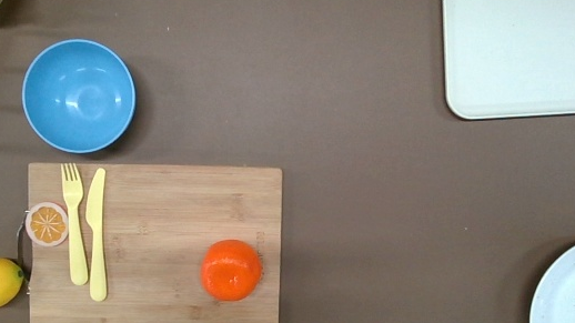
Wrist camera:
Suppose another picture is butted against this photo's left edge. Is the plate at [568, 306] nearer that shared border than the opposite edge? no
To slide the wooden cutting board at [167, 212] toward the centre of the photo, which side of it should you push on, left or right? left
